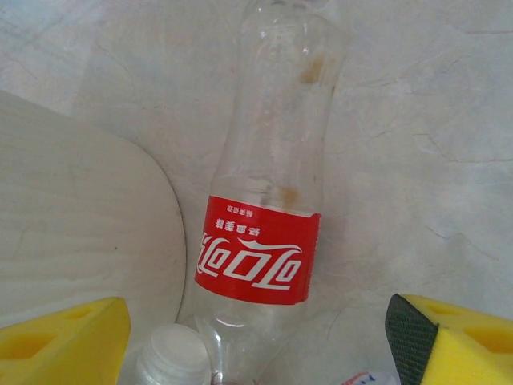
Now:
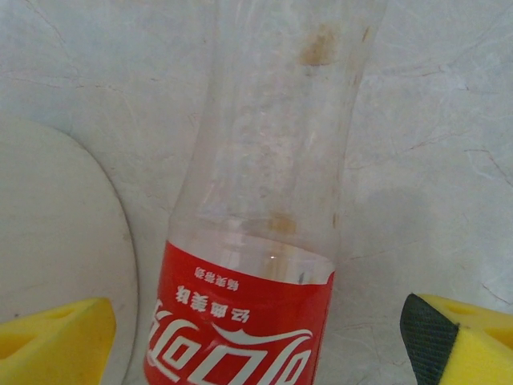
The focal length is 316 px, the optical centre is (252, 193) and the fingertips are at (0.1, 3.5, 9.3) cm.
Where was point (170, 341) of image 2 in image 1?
[212, 253]
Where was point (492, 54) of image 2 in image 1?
[428, 68]
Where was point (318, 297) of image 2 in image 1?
[305, 226]
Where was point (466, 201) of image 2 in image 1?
[415, 170]
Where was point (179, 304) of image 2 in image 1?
[217, 229]
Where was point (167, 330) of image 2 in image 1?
[210, 247]
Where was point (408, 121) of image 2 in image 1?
[374, 117]
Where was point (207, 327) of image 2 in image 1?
[234, 240]
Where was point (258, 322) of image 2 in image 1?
[265, 236]
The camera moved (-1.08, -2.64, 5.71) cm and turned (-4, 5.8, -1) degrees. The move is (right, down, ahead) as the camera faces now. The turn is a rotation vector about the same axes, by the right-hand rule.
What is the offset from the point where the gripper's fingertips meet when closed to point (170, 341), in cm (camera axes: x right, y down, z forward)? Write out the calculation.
In image 1: (212, 253)
Lens distortion: small
Without the rotation = (212, 253) rotated by (4, -5.8, 1) degrees = (179, 230)
Parallax in y = 230 - 341 = -111 px
Pixels from centre = 230 - 193 = 37 px
Depth = (focal length * move down - pixels from centre * move ahead) / parallax = (316 * (-2.64) - 37 * 5.71) / (-111) = (-834.24 - 211.27) / (-111) = -1045.51 / (-111) = 9.4 cm
Right of the camera = (x - centre x) * depth / focal length = (170 - 252) * 9.4 / 316 = -2.4 cm
Down from the camera = (y - centre y) * depth / focal length = (341 - 193) * 9.4 / 316 = 4.4 cm
From the fingertips = (right, down, depth) - fingertips = (-2.4, 4.4, 9.4) - (0.1, 3.5, 9.3) = (-2.5, 0.9, 0.1) cm
Between the fingers? maybe
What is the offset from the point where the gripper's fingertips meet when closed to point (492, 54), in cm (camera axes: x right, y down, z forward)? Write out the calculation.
In image 1: (428, 68)
Lens distortion: small
Without the rotation = (428, 68) rotated by (4, -5.8, 1) degrees = (395, 52)
Parallax in x = 395 - 492 = -97 px
Pixels from centre = 395 - 252 = 143 px
Depth = (focal length * move right - pixels from centre * move ahead) / parallax = (316 * (-1.08) - 143 * 5.71) / (-97) = (-341.28 - 816.53) / (-97) = -1157.81 / (-97) = 11.9 cm
Right of the camera = (x - centre x) * depth / focal length = (492 - 252) * 11.9 / 316 = 9.0 cm
Down from the camera = (y - centre y) * depth / focal length = (54 - 193) * 11.9 / 316 = -5.2 cm
From the fingertips = (right, down, depth) - fingertips = (9.0, -5.2, 11.9) - (0.1, 3.5, 9.3) = (8.9, -8.7, 2.6) cm
Between the fingers? no
